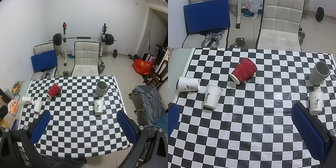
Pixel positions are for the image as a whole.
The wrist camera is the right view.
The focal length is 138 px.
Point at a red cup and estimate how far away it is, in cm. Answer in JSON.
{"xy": [244, 70], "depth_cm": 61.8}
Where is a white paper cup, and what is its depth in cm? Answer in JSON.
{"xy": [188, 84], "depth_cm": 59.0}
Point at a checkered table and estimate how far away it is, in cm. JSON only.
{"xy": [256, 131], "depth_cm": 50.8}
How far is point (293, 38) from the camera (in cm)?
127.6
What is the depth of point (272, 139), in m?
0.480
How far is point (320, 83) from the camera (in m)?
0.624
